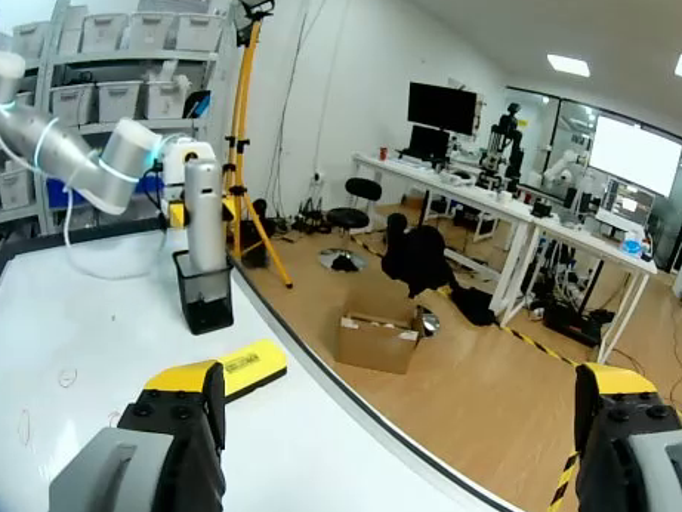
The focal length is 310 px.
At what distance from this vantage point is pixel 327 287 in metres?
2.035

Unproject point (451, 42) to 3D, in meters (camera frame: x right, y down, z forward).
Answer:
(1.405, -2.949, 3.358)

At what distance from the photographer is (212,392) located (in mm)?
83

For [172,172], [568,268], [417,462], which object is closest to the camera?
[417,462]

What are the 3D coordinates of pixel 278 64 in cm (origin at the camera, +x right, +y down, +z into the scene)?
(-60.9, -161.6, 230.0)

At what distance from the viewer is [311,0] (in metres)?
2.133

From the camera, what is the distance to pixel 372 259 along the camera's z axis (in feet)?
8.214

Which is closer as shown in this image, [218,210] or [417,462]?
[417,462]

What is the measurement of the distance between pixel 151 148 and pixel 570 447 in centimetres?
174.8

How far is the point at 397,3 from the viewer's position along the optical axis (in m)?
2.633

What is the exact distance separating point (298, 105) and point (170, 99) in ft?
4.339

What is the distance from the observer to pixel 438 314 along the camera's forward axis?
188.7cm

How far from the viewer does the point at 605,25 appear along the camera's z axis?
156.0cm

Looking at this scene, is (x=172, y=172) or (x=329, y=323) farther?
(x=329, y=323)

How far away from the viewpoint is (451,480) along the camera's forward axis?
0.819 feet

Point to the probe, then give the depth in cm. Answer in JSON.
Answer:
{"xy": [203, 206], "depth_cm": 35.3}

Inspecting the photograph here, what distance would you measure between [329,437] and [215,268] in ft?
0.837

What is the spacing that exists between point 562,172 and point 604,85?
2746 mm
